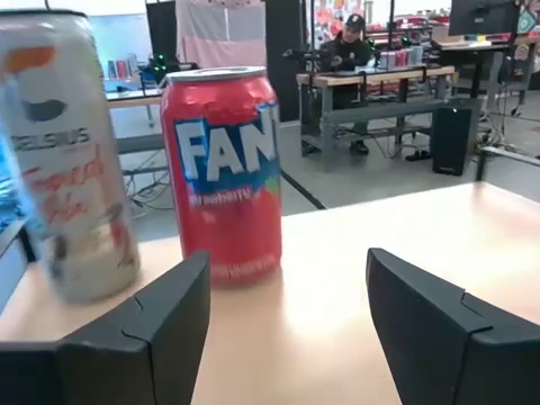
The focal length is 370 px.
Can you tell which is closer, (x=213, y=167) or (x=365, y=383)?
(x=365, y=383)

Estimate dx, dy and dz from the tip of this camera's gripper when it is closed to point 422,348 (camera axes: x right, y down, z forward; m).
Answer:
(0.026, 0.010, -0.034)

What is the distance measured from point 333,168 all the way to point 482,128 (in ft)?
6.435

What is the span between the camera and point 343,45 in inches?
143.56

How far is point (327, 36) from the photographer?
5.192 metres

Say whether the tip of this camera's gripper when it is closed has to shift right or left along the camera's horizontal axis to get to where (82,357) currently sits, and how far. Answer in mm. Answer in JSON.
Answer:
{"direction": "left", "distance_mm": 27}

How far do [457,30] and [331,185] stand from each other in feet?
7.020

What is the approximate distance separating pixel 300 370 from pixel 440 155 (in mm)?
3515

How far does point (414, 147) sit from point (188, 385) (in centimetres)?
407.6

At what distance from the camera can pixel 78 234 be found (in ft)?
0.649

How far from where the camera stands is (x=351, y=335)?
0.183 meters

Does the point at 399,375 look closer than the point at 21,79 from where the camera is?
Yes

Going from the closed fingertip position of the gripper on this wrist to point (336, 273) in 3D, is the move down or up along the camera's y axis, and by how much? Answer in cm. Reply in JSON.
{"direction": "down", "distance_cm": 2.5}

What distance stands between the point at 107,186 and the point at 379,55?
11.730ft

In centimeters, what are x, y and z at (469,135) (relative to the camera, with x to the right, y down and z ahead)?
(168.3, -56.5, 313.6)

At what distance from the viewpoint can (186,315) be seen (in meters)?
0.077

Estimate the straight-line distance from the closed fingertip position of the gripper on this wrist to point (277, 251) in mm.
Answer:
114

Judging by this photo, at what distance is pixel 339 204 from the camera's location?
9.188 ft

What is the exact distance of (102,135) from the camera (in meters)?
0.195

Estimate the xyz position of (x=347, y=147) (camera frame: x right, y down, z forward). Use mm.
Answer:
(856, -609, 4116)

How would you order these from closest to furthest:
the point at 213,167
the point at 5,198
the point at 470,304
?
the point at 470,304 < the point at 213,167 < the point at 5,198

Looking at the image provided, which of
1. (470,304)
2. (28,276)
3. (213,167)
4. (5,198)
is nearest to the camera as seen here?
(470,304)

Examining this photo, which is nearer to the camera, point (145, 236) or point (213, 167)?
point (213, 167)

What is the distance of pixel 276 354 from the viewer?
172 millimetres

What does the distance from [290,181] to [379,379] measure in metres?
3.115

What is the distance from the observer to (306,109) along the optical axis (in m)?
3.840

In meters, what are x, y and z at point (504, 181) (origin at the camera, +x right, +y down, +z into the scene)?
(1.927, -0.171, 3.061)
